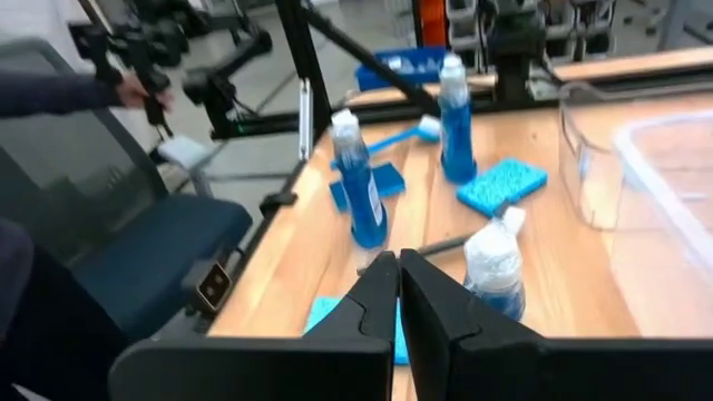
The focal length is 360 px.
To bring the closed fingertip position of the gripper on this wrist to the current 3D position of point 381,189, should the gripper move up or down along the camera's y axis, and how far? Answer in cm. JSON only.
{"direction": "up", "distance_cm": 3.7}

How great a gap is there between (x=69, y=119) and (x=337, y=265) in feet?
3.603

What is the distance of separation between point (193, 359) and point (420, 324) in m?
0.055

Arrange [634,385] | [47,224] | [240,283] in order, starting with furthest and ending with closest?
[47,224], [240,283], [634,385]

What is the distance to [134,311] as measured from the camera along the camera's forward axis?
85.9 centimetres

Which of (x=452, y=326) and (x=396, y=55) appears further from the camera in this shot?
(x=396, y=55)

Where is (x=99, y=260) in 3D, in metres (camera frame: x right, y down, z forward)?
(-0.766, 0.170, 1.057)

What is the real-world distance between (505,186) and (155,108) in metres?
0.593

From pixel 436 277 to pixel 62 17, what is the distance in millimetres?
2683

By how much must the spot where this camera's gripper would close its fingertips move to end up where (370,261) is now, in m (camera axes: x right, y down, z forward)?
(0.004, 0.052, 0.328)

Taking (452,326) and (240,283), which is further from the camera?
(240,283)

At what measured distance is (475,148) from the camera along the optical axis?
0.578 meters

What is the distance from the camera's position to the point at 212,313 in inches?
16.36

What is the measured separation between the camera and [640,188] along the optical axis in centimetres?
24.0

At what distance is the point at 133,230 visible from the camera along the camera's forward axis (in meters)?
1.148

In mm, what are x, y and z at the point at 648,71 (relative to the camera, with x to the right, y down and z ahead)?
(502, -226, 616)

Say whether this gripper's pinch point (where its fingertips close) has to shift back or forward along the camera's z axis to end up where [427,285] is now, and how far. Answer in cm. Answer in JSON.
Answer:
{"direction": "back", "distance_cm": 2.9}

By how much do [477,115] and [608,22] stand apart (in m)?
1.799

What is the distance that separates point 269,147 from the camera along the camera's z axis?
281.3cm

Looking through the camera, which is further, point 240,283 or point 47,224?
point 47,224

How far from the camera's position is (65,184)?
42.18 inches

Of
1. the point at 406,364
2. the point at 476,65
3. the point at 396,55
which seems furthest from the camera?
the point at 396,55

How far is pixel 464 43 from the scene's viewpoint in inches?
82.66

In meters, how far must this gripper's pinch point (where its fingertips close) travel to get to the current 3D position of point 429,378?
0.039

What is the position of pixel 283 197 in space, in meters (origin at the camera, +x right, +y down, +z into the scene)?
(-0.120, -0.008, 0.579)

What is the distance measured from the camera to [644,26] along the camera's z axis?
277.5cm

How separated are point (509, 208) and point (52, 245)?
4.066 ft
